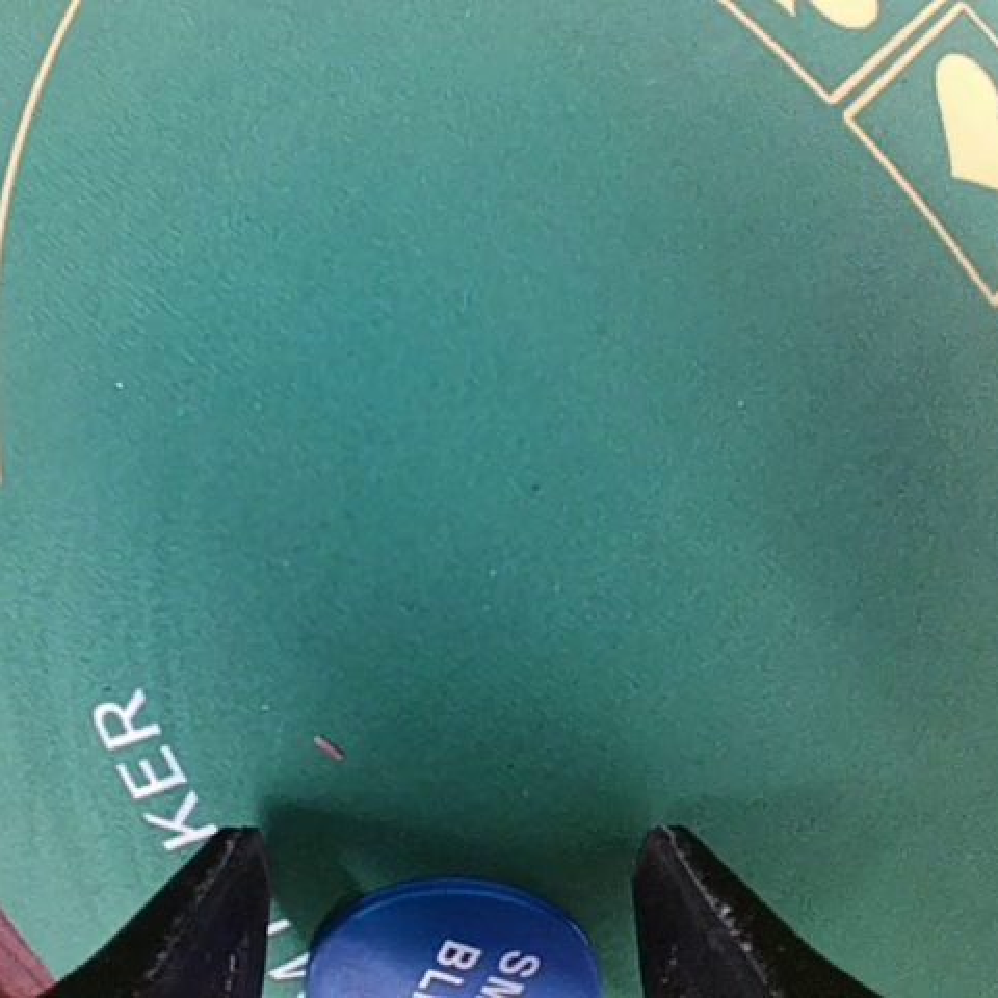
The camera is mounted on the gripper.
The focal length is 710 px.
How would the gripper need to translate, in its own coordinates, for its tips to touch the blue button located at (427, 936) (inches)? Left by 0.1 inches / down by 0.5 inches / back by 0.2 inches.
